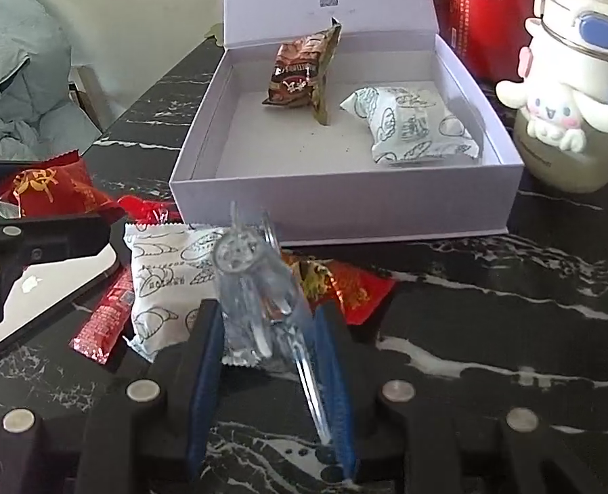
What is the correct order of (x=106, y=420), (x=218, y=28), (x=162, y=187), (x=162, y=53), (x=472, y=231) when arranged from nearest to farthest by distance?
1. (x=106, y=420)
2. (x=472, y=231)
3. (x=162, y=187)
4. (x=218, y=28)
5. (x=162, y=53)

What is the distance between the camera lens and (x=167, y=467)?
64 mm

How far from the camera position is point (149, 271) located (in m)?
0.213

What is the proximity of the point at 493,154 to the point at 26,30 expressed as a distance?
913 mm

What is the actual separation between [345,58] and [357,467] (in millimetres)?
402

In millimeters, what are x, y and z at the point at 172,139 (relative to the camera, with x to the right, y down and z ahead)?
(-129, -105, 385)

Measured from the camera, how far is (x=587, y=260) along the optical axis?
0.796ft

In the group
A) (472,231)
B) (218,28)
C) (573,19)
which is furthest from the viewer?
(218,28)

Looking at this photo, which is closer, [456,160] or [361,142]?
[456,160]

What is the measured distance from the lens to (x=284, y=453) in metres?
0.191

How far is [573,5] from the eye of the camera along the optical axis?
0.189 metres

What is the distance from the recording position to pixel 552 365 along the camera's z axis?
201mm

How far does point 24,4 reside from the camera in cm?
65.3

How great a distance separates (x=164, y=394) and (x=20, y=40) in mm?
923

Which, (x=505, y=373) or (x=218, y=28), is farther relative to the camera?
(x=218, y=28)

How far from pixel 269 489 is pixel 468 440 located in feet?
0.475

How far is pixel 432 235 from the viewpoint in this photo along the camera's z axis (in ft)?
0.890

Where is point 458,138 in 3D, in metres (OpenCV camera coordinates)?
(0.117, -0.078, 0.288)

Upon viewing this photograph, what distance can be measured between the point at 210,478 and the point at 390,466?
15.2 centimetres

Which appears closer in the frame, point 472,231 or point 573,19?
point 573,19

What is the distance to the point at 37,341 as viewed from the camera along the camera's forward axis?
240 millimetres

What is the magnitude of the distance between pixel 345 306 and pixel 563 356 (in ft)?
0.444

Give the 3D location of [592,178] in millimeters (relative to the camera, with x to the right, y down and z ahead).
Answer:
(218, -44, 255)
